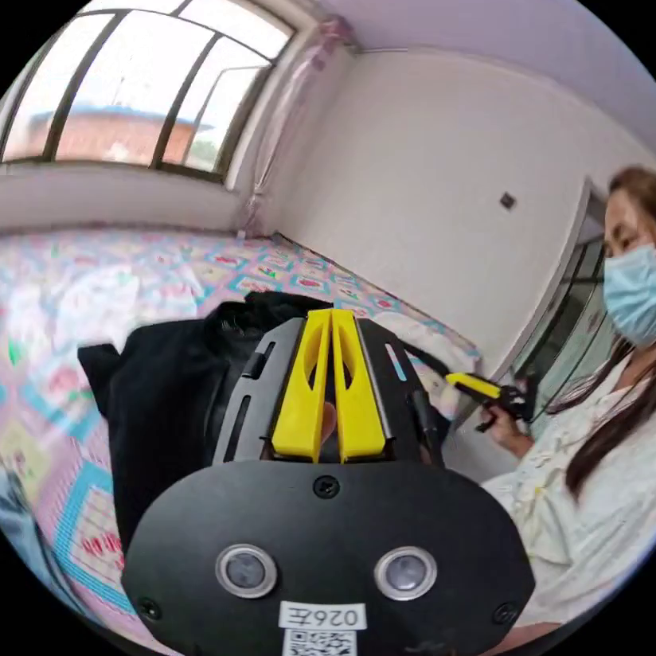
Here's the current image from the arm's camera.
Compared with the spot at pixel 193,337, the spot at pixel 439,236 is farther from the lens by 0.81 meters.
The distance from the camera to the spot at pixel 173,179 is 1.13 meters.
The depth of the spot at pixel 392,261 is 1.50 meters.
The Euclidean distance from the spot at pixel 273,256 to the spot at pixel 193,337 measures 1.16 meters.
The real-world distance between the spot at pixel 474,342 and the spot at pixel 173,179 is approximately 2.35 meters.
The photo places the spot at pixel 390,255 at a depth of 1.49 meters.
